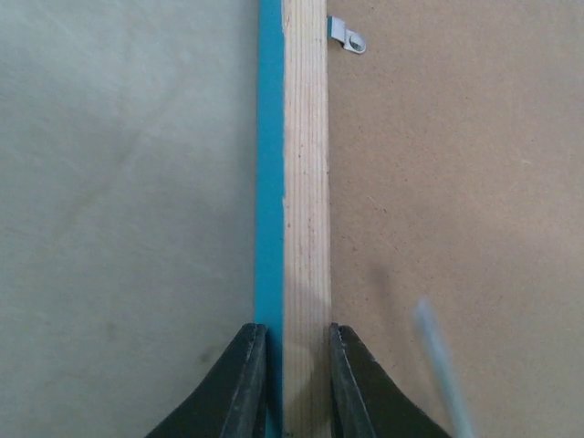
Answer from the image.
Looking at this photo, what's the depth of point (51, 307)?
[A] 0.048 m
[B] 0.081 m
[B] 0.081 m
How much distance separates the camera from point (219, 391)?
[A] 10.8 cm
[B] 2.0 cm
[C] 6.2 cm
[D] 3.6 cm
[C] 6.2 cm
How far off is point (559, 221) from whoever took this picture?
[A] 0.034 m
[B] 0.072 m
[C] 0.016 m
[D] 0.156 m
[D] 0.156 m
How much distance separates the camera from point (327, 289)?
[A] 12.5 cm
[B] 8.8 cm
[B] 8.8 cm
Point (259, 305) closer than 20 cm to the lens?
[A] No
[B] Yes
[B] Yes
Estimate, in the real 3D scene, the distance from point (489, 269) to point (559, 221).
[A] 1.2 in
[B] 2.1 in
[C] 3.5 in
[B] 2.1 in
